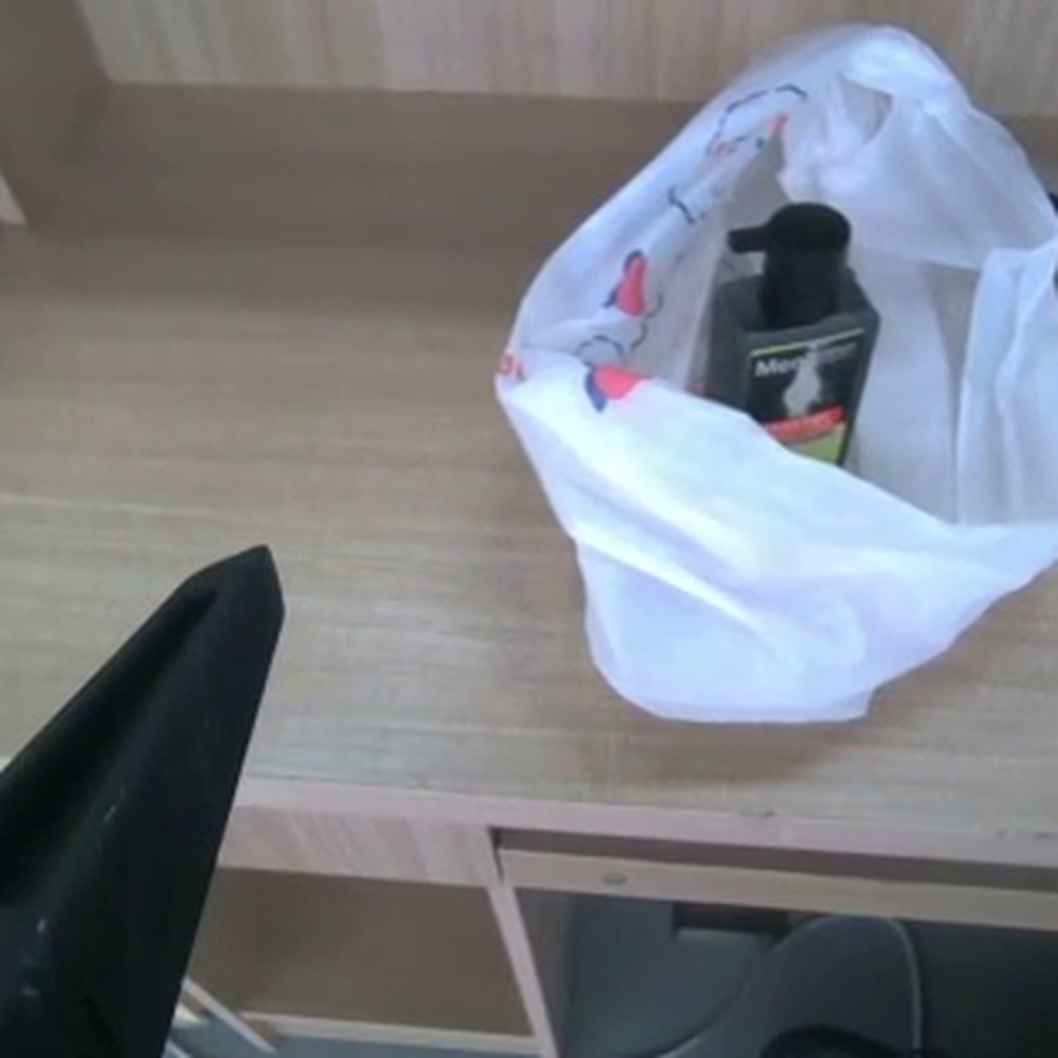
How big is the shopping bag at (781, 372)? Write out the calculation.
Physical size ≈ 23.0 cm
Endpoints: (629, 181), (976, 618)
Size in pixels = √((976 − 629)² + (618 − 181)²) = 558 px
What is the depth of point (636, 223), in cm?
46.6
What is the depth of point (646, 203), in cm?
46.7
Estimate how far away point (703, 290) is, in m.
0.494
